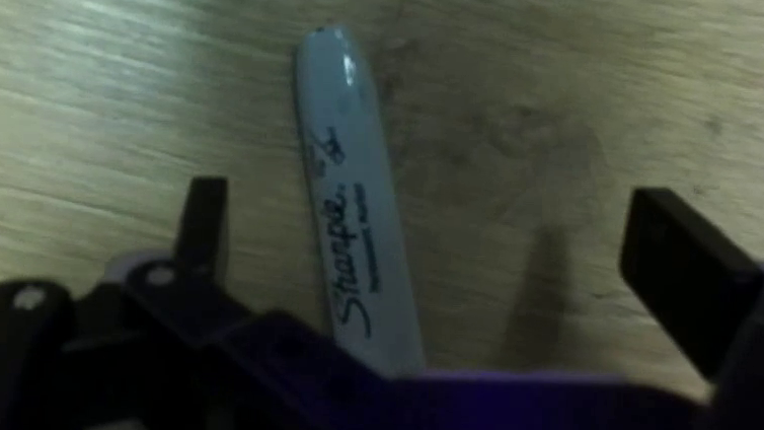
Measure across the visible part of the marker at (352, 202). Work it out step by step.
Real size ≈ 2.1 cm
Edges: (312, 210), (395, 195)
Apparent size = sqrt((395 - 312)^2 + (210 - 195)^2) = 84 px
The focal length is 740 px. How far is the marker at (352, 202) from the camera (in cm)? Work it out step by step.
Depth = focal length * real size / apparent size = 740 * 2.1 / 84 = 18.5 cm
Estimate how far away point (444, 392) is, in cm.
9.7
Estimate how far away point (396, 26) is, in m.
0.193
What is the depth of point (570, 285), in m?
0.199
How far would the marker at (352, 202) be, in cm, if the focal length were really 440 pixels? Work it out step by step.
Depth = focal length * real size / apparent size = 440 * 2.1 / 84 = 11.0 cm
